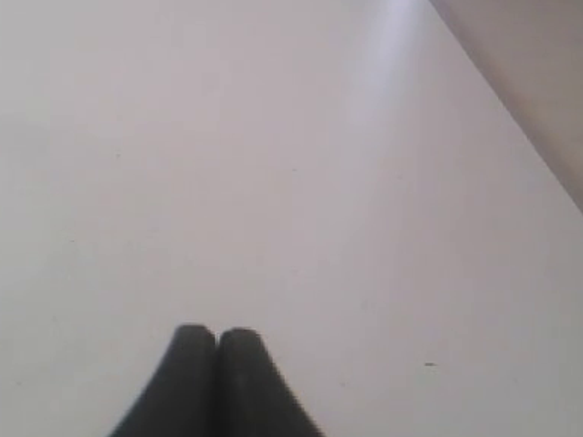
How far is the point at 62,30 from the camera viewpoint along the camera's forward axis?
0.538 m

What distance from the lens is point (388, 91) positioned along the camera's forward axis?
21.06 inches

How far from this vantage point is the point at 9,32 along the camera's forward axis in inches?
20.59

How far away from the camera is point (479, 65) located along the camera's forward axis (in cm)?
59.1

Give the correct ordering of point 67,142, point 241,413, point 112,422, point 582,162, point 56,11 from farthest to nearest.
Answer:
point 56,11 → point 582,162 → point 67,142 → point 112,422 → point 241,413

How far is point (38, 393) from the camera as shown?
29.8 centimetres

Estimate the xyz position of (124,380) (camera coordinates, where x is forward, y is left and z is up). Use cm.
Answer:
(31.0, 6.9, -6.7)

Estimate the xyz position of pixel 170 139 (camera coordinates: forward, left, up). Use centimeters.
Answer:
(45.1, 7.4, 4.8)

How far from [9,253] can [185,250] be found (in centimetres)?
8.7

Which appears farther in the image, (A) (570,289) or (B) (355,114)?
(B) (355,114)

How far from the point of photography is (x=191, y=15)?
1.924ft

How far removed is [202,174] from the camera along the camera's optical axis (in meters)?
0.429

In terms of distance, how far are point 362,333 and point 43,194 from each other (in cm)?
18.4

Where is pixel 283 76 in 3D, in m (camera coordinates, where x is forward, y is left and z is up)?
(0.531, 0.005, 0.102)

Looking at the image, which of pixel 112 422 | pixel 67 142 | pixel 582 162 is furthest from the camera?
pixel 582 162

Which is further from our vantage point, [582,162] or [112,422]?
[582,162]

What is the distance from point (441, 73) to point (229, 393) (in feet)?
1.642

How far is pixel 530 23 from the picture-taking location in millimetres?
668

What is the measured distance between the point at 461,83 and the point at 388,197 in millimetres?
164

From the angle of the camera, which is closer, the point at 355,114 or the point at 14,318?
the point at 14,318

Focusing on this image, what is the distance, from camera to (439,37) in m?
0.620

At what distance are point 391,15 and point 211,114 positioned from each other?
235mm

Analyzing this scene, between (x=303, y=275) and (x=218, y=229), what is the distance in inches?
2.07
